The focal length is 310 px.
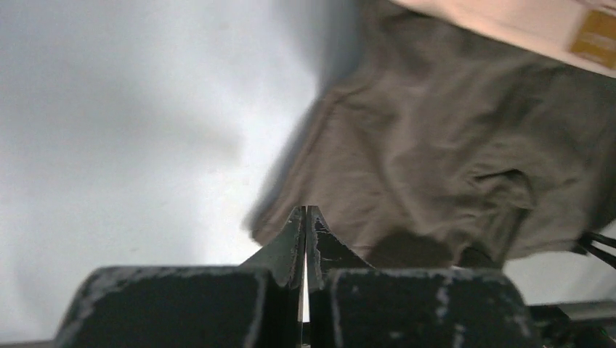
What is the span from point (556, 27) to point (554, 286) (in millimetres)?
337

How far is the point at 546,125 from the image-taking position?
0.658 feet

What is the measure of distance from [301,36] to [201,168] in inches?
3.28

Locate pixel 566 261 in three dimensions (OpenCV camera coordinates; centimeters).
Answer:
(28.3, 9.6, 34.1)

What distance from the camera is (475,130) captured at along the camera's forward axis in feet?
0.64

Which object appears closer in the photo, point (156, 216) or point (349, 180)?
point (156, 216)

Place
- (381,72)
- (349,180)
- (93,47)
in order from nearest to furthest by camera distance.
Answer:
(93,47), (381,72), (349,180)

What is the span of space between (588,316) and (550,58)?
1.567 feet

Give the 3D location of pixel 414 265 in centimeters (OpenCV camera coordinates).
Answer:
(8.0, 7.1, 24.0)

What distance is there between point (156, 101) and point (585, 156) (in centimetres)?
28.3

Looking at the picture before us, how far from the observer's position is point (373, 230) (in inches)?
8.81

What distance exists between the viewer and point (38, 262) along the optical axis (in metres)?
0.17

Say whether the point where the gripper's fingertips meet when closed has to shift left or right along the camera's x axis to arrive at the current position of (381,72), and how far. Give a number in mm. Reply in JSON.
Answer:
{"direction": "right", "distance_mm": 38}

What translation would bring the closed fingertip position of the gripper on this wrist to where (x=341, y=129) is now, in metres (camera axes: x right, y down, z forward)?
(0.018, -0.044, 0.022)

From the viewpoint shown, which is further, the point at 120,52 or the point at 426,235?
the point at 426,235

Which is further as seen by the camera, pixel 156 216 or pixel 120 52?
pixel 156 216

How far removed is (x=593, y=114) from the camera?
20.9 centimetres

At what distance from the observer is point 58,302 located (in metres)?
0.19

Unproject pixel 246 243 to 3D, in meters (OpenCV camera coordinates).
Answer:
(-0.041, 0.045, 0.202)

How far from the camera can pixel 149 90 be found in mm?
138

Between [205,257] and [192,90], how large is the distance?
109 millimetres

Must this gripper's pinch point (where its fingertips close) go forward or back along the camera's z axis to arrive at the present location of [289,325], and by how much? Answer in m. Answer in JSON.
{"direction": "back", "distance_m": 0.095}

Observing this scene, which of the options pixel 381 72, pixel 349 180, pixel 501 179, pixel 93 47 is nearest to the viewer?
pixel 93 47

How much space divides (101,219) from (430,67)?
191 mm

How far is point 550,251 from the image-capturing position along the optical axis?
1.018 ft

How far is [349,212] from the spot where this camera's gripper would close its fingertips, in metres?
0.07

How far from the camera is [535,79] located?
0.18m
